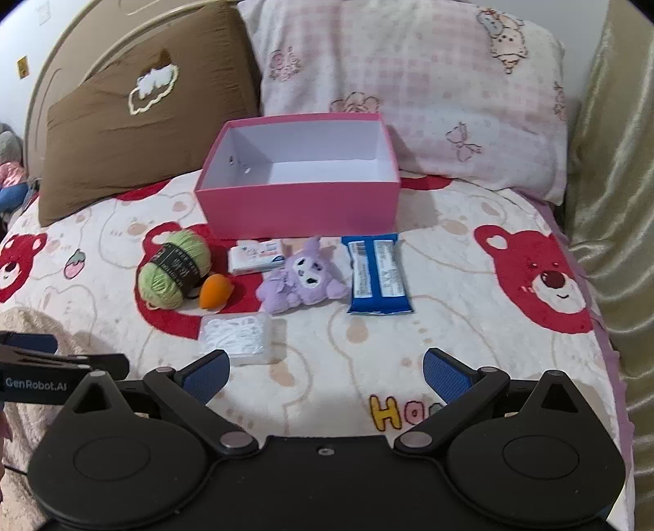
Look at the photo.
In camera coordinates, the pink pillow seen at <409, 90> has a depth of 465 mm.
From the lens, the purple plush seen at <303, 278> is about 388 mm away.
Between the empty pink box seen at <301, 204> and the brown pillow seen at <139, 123>, the distance is 440 mm.
